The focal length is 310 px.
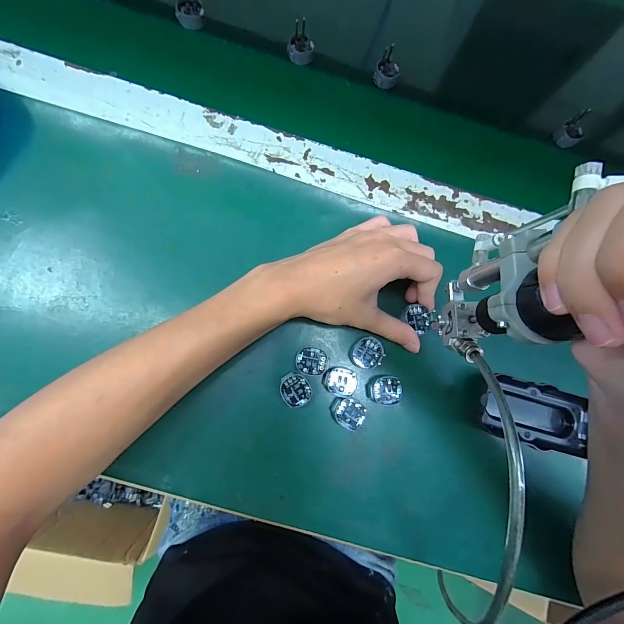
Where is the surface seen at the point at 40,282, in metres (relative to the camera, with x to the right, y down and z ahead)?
(-0.233, -0.025, 0.264)

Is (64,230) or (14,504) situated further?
(64,230)

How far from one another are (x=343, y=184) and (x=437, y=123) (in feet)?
0.501

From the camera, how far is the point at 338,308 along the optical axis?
241mm

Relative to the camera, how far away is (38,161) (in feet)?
0.923

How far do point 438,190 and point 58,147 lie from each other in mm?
363

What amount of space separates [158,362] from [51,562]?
683mm

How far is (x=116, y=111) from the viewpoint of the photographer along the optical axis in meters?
0.292

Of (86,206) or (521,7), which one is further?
(521,7)

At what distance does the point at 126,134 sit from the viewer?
0.947 feet

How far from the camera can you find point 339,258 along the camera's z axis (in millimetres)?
238

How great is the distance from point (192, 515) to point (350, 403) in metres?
0.332

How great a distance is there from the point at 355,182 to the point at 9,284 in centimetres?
32.1

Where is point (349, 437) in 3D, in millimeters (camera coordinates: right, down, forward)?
(32, 107, 261)

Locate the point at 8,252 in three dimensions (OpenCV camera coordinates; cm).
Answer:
(-26.4, -5.2, 26.8)

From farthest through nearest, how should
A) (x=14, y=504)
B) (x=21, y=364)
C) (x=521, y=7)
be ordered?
1. (x=521, y=7)
2. (x=21, y=364)
3. (x=14, y=504)

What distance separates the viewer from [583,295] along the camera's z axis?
0.319 ft

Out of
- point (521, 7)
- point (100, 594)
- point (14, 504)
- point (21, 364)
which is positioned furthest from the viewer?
point (100, 594)

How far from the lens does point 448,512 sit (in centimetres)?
26.2

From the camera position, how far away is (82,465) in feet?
0.667

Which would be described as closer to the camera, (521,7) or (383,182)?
(383,182)

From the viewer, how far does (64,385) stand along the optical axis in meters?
0.203

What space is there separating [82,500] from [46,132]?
3.046 ft
